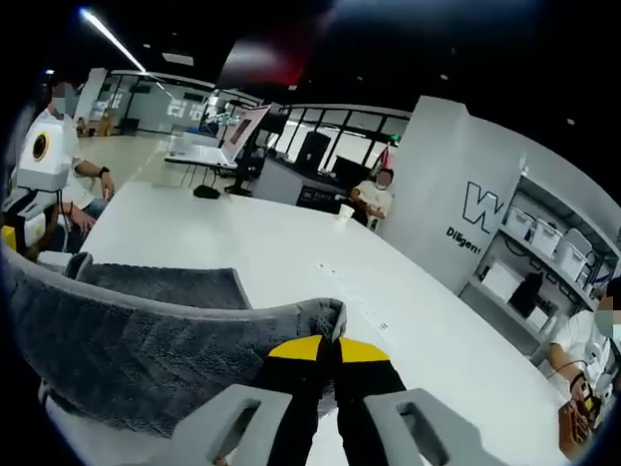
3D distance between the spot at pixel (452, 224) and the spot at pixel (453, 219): 6.5 cm
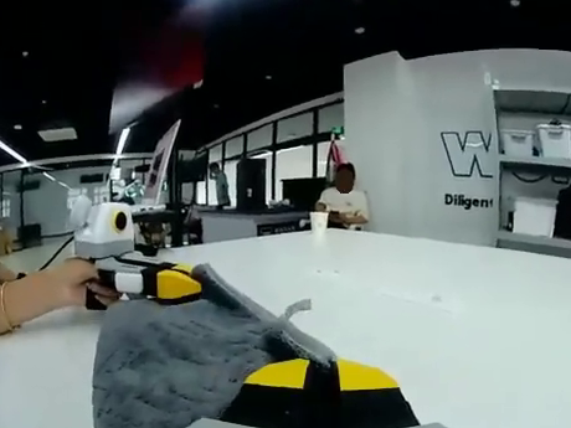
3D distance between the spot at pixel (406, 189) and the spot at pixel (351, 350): 264.6 cm
